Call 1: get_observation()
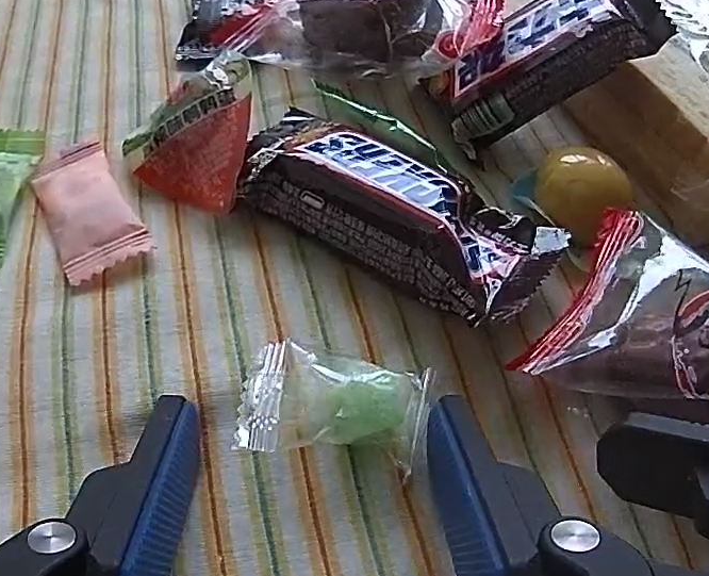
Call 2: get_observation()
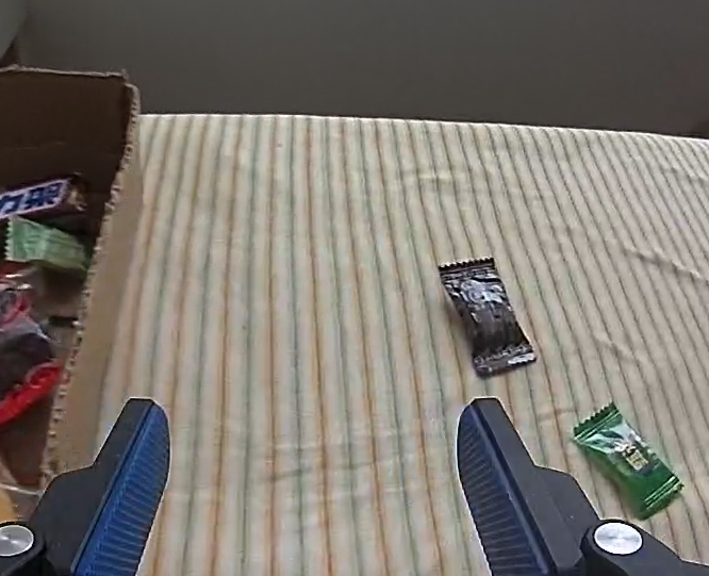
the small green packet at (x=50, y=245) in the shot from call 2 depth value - 24.4 centimetres.
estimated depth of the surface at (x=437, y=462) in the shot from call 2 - 23.0 centimetres.
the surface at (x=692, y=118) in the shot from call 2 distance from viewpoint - 89.5 centimetres.
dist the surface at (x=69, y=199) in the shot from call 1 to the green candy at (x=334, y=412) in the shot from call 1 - 8.6 centimetres.
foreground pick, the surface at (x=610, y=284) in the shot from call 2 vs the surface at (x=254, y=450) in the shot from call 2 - The surface at (x=254, y=450) in the shot from call 2.
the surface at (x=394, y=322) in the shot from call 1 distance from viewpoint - 14.6 centimetres.
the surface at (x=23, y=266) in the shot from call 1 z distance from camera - 14.0 centimetres.
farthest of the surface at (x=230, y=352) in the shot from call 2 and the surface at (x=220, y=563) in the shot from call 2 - The surface at (x=230, y=352) in the shot from call 2.
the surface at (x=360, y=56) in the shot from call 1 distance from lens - 18.5 centimetres.
